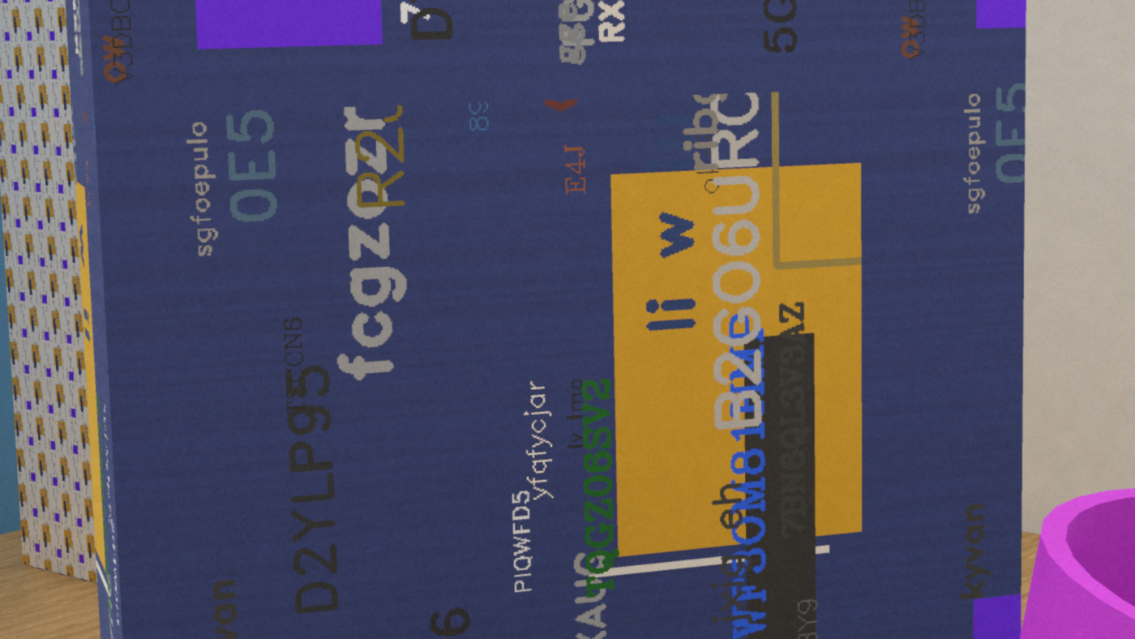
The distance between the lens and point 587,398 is 48 centimeters.
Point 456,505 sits 47 centimeters from the camera.
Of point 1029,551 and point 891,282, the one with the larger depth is point 1029,551.
